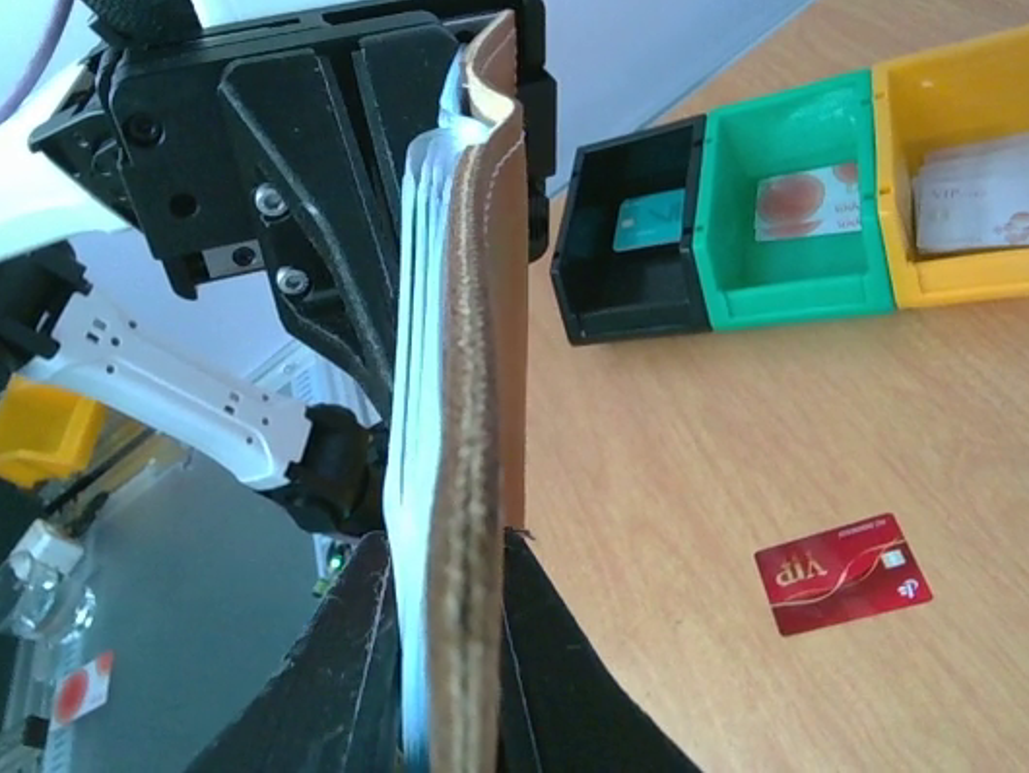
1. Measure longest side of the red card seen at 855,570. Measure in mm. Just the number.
85
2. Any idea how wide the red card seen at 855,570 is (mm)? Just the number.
51
